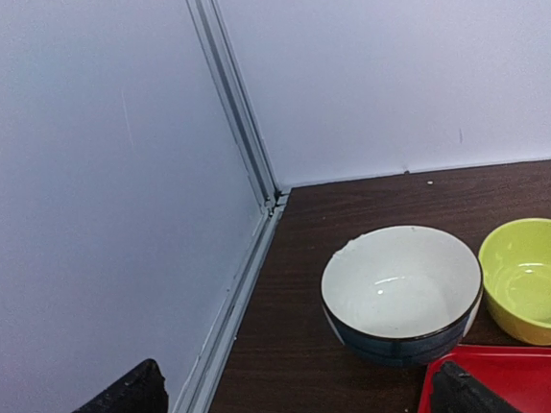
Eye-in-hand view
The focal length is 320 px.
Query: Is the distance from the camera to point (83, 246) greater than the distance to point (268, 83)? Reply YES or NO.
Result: NO
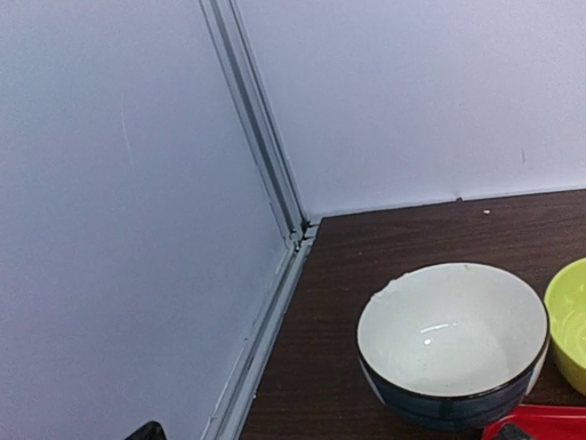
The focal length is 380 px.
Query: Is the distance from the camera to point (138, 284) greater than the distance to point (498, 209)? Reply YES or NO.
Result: NO
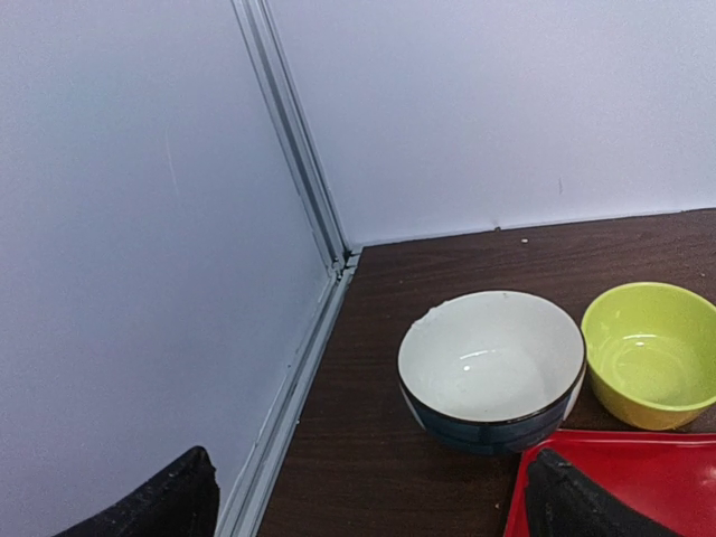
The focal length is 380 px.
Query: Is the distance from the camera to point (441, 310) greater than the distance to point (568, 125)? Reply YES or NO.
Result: NO
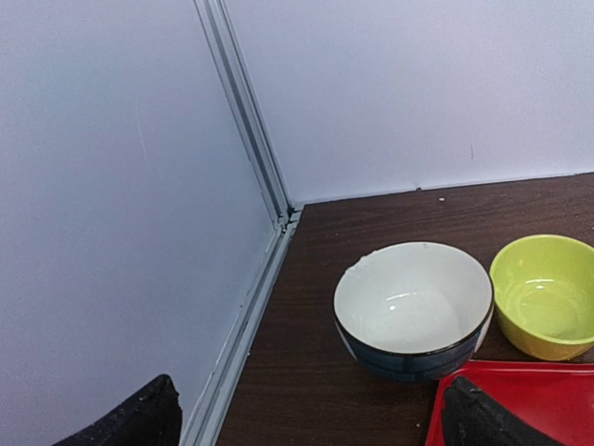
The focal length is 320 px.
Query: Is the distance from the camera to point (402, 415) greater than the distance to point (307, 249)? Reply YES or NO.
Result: NO
